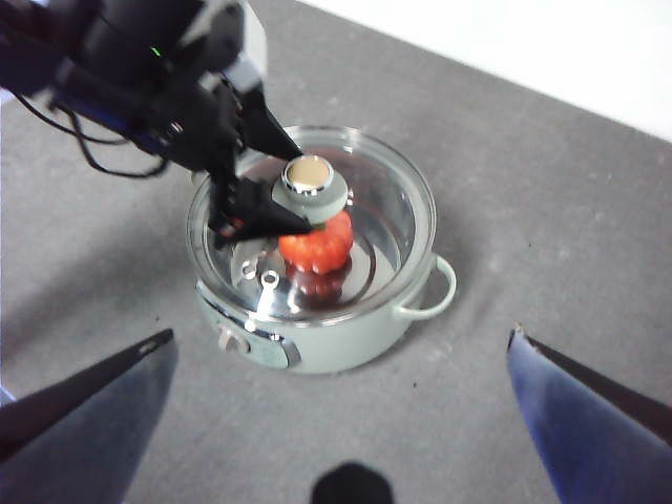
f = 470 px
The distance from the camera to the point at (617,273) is 58 centimetres.
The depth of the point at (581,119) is 73 centimetres.
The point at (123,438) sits 10 centimetres from the camera.
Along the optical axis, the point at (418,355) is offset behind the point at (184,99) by 20 centimetres.
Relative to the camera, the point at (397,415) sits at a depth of 48 centimetres.
